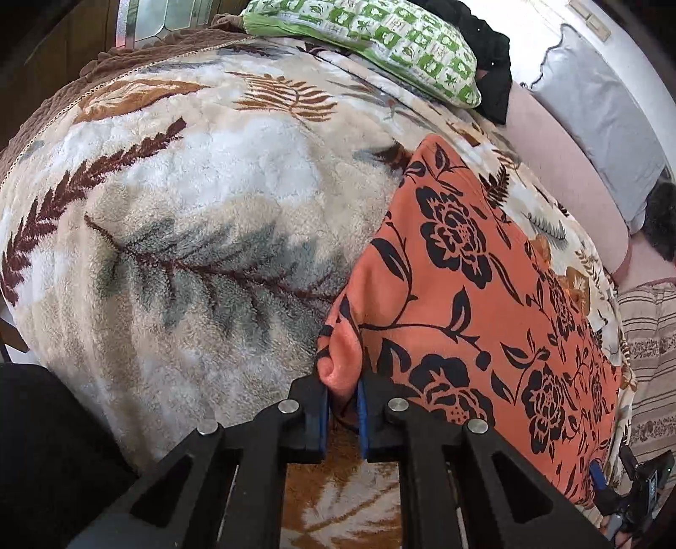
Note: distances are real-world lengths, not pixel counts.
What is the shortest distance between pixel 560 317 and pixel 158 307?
0.331m

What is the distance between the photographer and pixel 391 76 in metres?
0.377

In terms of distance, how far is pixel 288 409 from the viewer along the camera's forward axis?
7.7 centimetres

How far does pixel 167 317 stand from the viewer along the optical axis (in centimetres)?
10.0

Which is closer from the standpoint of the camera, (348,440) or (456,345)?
(348,440)

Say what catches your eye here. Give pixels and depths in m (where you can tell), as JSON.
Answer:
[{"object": "dark cloth", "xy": [494, 55]}, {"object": "fleecy leaf-print blanket", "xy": [190, 202], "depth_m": 0.124}]

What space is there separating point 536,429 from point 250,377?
0.631ft

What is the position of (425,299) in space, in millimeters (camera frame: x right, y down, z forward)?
(50, 5, 142)

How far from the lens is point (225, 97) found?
0.603ft

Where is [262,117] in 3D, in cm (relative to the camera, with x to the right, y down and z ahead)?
(-5.9, -13.7, 16.6)

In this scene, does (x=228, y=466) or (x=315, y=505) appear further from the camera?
(x=315, y=505)

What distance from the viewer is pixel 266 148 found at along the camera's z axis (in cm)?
15.3

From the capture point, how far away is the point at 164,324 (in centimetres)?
9.9

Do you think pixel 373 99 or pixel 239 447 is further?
pixel 373 99

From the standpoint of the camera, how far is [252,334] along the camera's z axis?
0.369 feet

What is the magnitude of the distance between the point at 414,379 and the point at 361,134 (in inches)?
8.80

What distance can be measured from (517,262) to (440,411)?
159 millimetres

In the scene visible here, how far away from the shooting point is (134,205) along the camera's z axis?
0.364 feet
